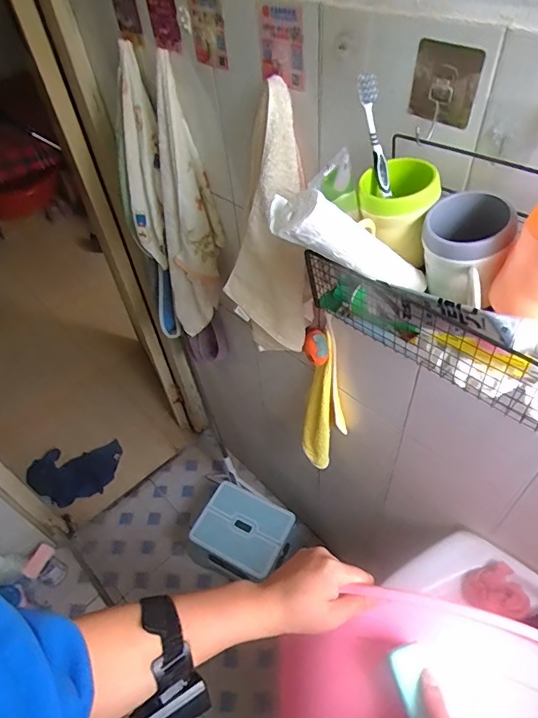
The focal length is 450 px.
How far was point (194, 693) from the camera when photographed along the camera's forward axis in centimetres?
41.3

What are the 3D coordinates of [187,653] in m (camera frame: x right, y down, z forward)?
(-0.072, 0.260, 0.402)

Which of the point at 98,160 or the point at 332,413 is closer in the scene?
the point at 332,413

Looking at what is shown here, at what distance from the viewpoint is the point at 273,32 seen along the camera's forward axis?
0.552 meters

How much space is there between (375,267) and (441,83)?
18.8 centimetres

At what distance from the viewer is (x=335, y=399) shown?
87.4cm

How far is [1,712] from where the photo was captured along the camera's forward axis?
0.786 ft

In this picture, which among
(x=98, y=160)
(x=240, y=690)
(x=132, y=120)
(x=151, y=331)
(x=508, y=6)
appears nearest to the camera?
(x=508, y=6)

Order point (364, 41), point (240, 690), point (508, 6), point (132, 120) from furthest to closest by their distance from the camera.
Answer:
point (240, 690) > point (132, 120) > point (364, 41) > point (508, 6)

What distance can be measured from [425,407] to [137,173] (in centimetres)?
67.7

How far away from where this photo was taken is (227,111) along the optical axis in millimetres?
715

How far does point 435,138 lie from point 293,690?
0.587m

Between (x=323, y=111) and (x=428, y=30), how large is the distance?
6.45 inches

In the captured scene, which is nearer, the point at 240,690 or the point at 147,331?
the point at 240,690

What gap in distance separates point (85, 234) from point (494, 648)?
2.584 metres

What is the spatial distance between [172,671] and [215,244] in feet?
2.329

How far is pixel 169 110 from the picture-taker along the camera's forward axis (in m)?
0.765

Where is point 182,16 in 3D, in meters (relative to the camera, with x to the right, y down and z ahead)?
(-0.129, -0.509, 0.676)

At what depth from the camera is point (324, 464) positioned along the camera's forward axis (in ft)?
3.383

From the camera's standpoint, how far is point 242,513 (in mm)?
1375

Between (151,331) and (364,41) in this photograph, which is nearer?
(364,41)

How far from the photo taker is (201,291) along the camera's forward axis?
95.1cm

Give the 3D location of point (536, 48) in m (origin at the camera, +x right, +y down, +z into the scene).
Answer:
(0.217, -0.252, 0.370)
